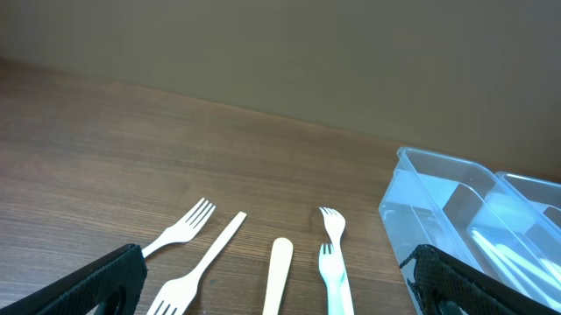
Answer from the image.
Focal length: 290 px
Would swinging the camera left bring the container near (462, 206) closer to the middle of the image? no
If air were blown at the container near (462, 206) from the photo's middle outward, which way would the container near (462, 206) be pushed, left or right? right
